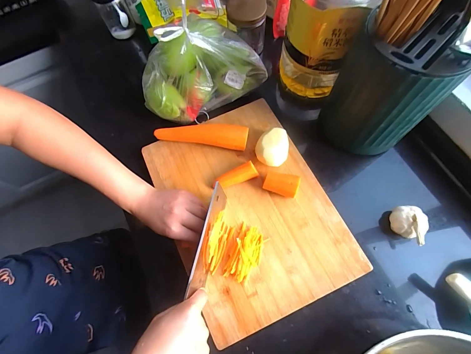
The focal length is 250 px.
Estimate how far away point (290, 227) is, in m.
0.429
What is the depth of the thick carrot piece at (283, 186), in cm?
43.4
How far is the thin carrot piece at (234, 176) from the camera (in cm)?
44.4
